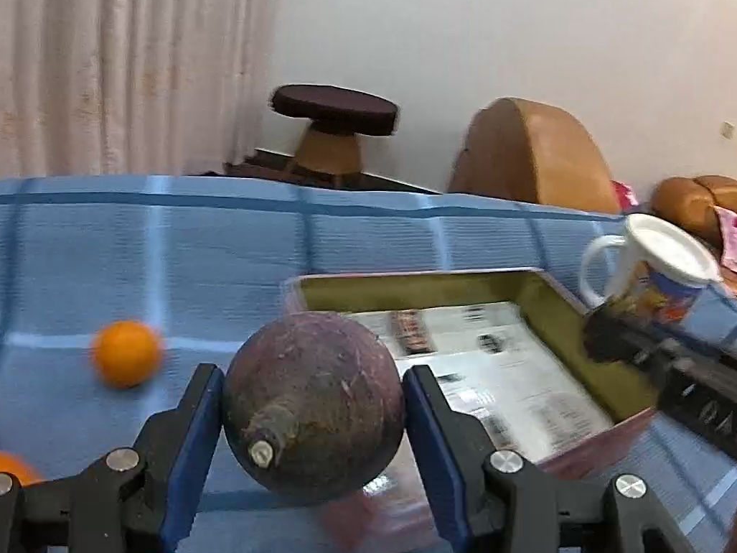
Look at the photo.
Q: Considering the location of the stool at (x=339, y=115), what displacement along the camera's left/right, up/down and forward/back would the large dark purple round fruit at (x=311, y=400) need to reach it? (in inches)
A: Right by 5.3 inches; up by 27.0 inches; forward by 71.2 inches.
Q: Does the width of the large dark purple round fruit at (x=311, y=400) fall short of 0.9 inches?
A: No.
